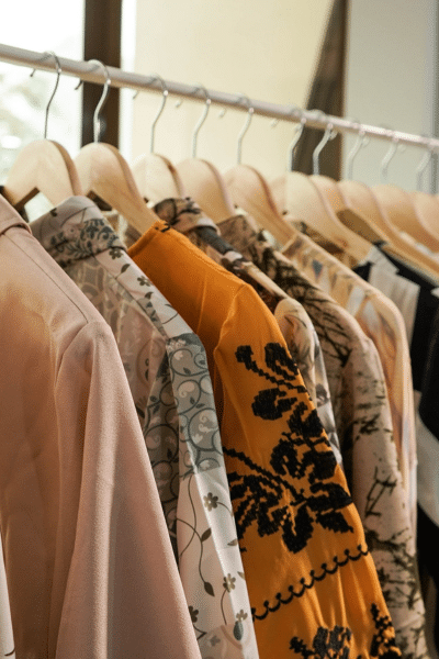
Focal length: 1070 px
estimated depth of the wooden hanger shoulder at (321, 214):
1.5 metres.
estimated depth of the hanging garment at (383, 341):
1.3 metres.
estimated depth of the wooden hanger at (112, 174):
1.3 metres.
estimated depth of the point at (92, 252):
1.2 metres.
